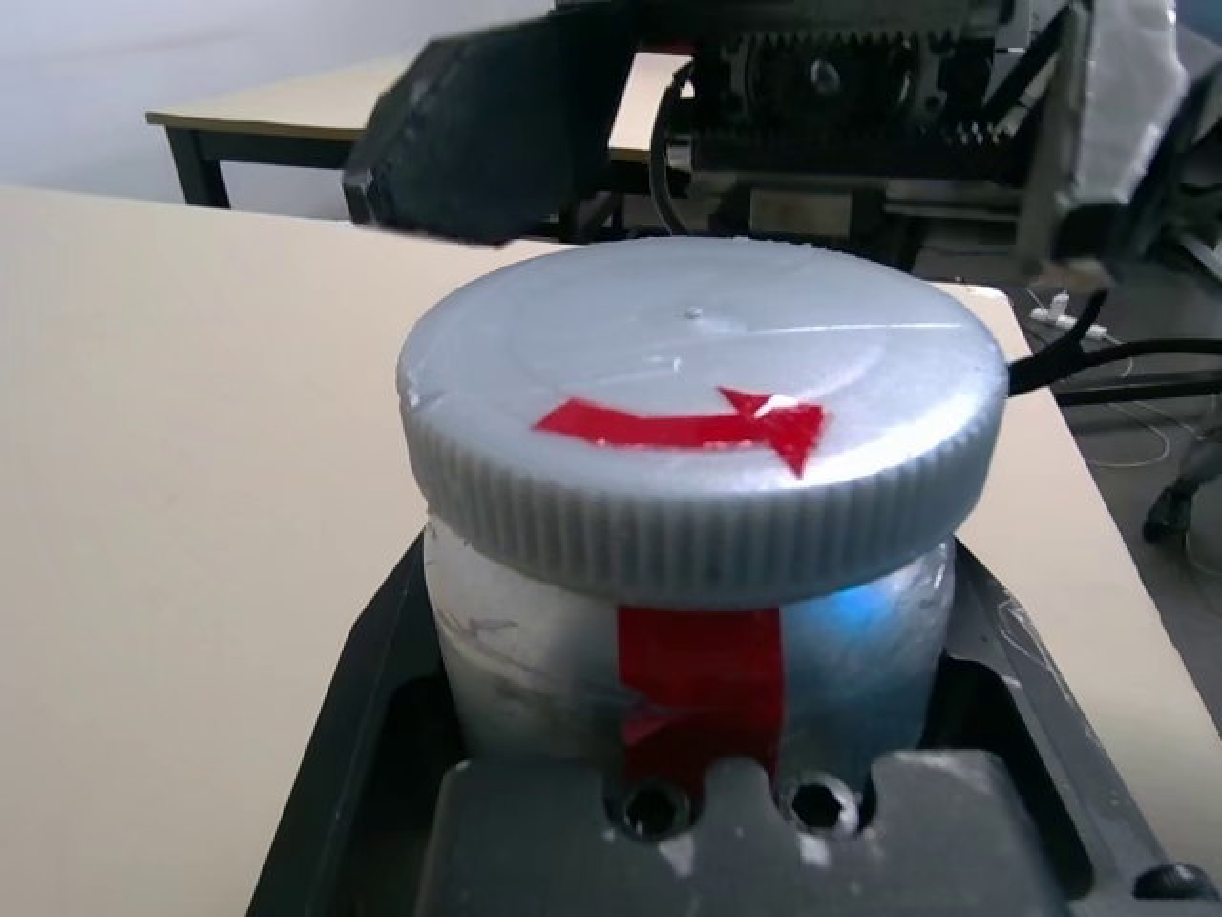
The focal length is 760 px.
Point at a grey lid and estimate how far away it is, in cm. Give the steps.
Location: (608, 344)
Edge pixels: (405, 423), (997, 423)
Apparent size = 997 - 405 = 592 px
Actual size ~ 5.5 cm
Depth = focal length * actual size / apparent size = 760 * 5.5 / 592 = 7.1 cm
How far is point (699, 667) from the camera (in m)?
0.07
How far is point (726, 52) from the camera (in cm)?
17.4
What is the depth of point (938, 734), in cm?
8.3
